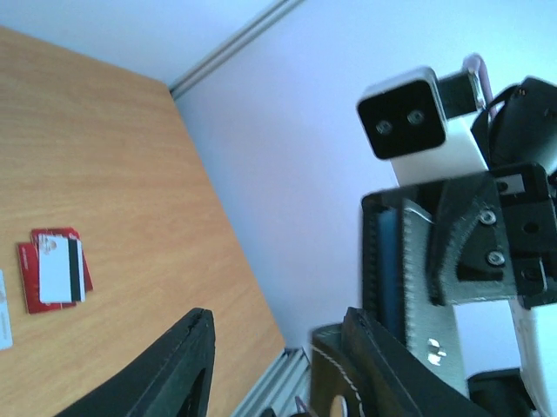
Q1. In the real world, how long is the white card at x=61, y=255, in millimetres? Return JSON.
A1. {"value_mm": 85}

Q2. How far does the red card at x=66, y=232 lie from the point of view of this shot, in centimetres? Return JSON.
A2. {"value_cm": 45.2}

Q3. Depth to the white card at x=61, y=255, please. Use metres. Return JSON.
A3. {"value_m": 0.429}

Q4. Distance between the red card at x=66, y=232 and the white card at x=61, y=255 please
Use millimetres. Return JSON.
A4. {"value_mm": 37}

